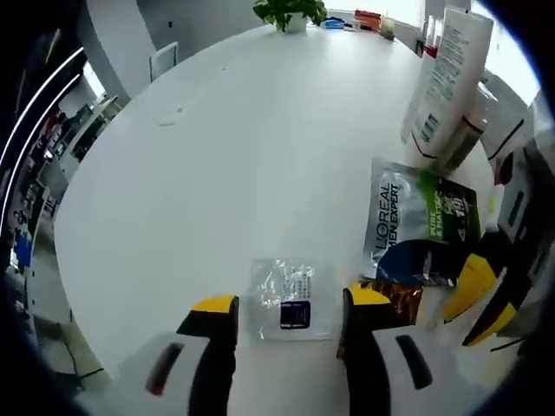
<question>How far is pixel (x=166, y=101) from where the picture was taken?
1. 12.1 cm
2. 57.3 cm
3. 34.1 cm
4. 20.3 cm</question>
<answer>3.</answer>
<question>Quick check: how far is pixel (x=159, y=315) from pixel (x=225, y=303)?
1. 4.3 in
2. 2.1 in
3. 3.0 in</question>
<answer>1.</answer>
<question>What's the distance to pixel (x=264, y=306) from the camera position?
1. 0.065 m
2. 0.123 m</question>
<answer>2.</answer>
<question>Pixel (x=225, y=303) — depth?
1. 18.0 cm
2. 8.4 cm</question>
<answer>2.</answer>
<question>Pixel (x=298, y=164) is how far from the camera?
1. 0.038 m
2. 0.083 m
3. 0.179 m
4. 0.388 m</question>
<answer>3.</answer>
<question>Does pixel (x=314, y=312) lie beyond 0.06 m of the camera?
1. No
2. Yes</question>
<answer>2.</answer>
